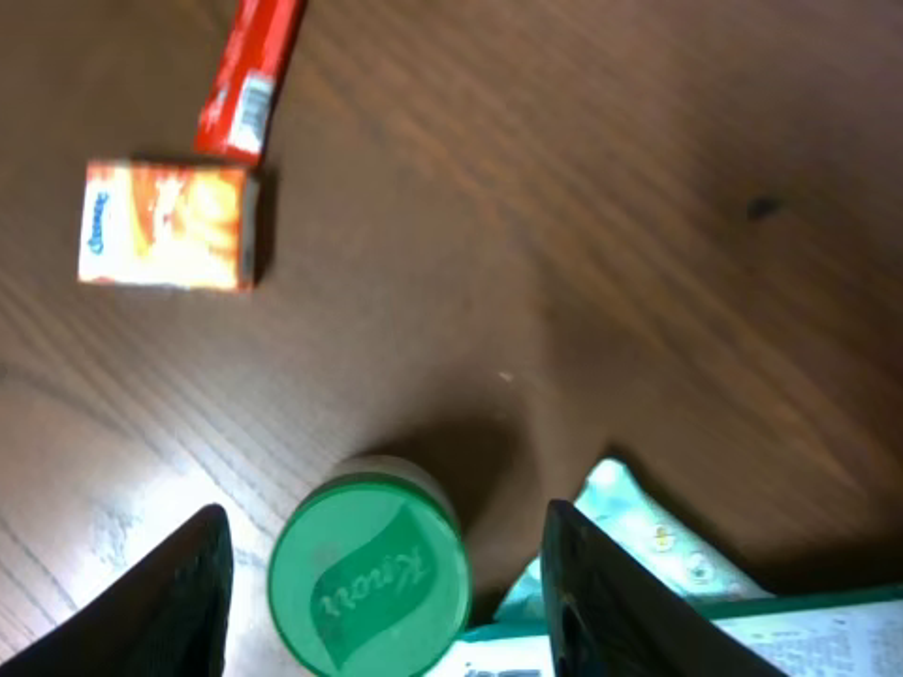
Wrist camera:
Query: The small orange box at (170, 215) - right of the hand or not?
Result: No.
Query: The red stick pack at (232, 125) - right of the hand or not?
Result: No.
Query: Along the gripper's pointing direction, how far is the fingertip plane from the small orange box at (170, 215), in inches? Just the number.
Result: 7
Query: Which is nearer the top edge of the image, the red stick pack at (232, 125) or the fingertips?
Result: The red stick pack at (232, 125).
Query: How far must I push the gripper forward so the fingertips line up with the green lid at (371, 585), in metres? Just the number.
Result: 0.07
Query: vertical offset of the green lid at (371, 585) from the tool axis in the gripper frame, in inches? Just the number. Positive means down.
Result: 3
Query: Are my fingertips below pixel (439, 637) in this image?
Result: No.
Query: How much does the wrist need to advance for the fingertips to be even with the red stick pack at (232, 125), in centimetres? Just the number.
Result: 23
